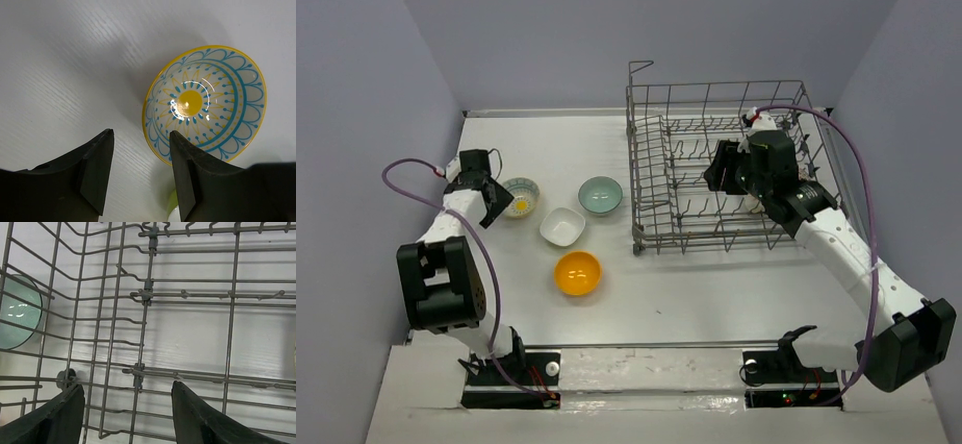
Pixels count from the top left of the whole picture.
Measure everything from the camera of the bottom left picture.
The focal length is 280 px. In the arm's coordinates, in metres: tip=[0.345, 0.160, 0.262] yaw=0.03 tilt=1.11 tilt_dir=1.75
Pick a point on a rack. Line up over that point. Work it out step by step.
Rack: at (149, 293)
Spot straight below the gripper: (184, 401)
Error right in the picture ≈ -0.034 m
Error up in the picture ≈ 0.137 m
Picture right, in the arm's axes = (cos(yaw), sin(yaw)) = (cos(0.03), sin(0.03)) = (1.000, 0.030)
Picture up, in the arm's axes = (-sin(yaw), cos(yaw)) = (-0.030, 1.000)
Move = error right · picture right + error up · picture up = -0.034 · (1.000, 0.030) + 0.137 · (-0.030, 1.000) = (-0.038, 0.136) m
Goal = tip + move = (0.345, 0.160) + (-0.038, 0.136) = (0.307, 0.296) m
Length of the move = √((-0.038)² + 0.136²) = 0.141 m
Lined up to begin with (within 0.02 m)? 0.141 ≥ 0.02, so no
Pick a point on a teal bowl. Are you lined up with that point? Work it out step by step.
Teal bowl: at (12, 311)
Spot straight below the gripper: (184, 401)
Error right in the picture ≈ -0.263 m
Error up in the picture ≈ 0.146 m
Picture right, in the arm's axes = (cos(yaw), sin(yaw)) = (cos(0.03), sin(0.03)) = (1.000, 0.030)
Picture up, in the arm's axes = (-sin(yaw), cos(yaw)) = (-0.030, 1.000)
Move = error right · picture right + error up · picture up = -0.263 · (1.000, 0.030) + 0.146 · (-0.030, 1.000) = (-0.267, 0.138) m
Goal = tip + move = (0.345, 0.160) + (-0.267, 0.138) = (0.078, 0.298) m
Length of the move = √((-0.267)² + 0.138²) = 0.301 m
Lined up (within 0.02 m)? 0.301 ≥ 0.02, so no
